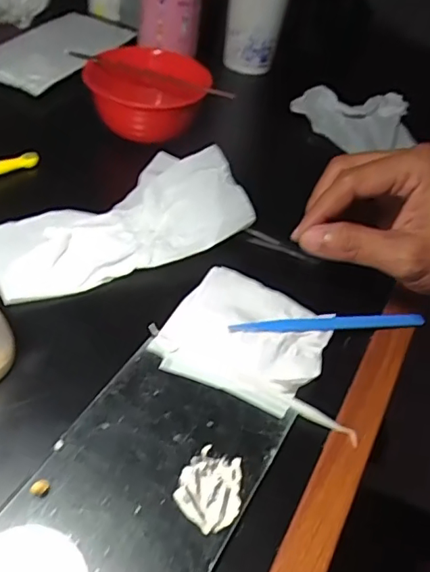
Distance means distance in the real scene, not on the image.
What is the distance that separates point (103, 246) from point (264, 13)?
359 mm

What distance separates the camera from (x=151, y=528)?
24.9 centimetres

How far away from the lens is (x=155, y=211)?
402mm

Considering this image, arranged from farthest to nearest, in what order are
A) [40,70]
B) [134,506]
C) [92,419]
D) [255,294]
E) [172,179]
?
[40,70], [172,179], [255,294], [92,419], [134,506]

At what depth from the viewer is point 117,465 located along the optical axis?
10.63 inches

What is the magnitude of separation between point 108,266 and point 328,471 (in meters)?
0.199

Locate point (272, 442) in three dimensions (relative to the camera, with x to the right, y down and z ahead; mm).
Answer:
(32, 88, 293)

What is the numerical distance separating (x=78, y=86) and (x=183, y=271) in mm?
223

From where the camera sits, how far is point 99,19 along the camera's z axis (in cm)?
68.3

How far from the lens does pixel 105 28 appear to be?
672 millimetres

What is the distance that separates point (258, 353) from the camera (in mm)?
337

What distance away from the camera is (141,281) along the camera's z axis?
1.219 feet

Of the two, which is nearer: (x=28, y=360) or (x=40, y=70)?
(x=28, y=360)

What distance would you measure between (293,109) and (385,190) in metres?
0.268

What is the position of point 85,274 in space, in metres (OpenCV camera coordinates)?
(-0.090, -0.008, 0.369)

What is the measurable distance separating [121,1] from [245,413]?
0.571 metres

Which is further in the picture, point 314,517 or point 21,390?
point 21,390

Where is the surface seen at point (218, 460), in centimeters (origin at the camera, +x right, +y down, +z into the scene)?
(0.2, 9.4, 27.9)

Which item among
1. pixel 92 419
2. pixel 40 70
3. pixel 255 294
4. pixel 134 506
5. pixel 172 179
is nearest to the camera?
pixel 134 506

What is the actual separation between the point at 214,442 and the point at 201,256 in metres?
0.146

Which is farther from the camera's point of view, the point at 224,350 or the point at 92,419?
the point at 224,350

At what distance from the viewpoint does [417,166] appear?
31.7cm

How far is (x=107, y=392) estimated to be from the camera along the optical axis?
29.9 centimetres
